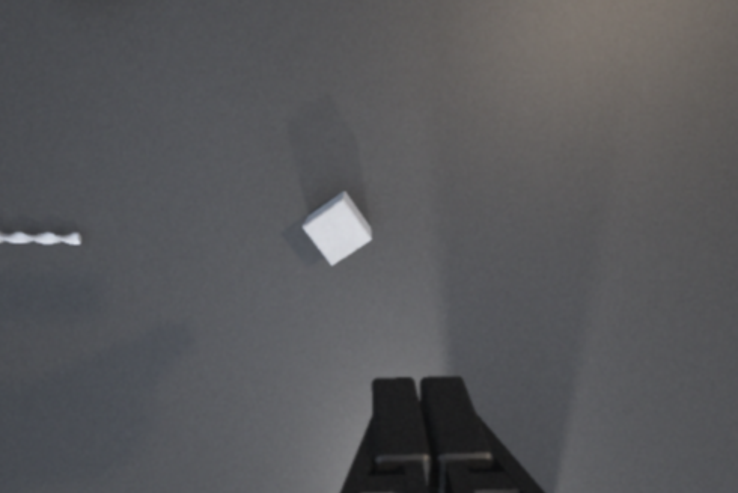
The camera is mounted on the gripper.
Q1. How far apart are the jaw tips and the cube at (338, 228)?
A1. Roughly 161 millimeters

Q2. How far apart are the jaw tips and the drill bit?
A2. Roughly 295 millimeters

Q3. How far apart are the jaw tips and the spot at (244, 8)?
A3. Roughly 230 millimeters

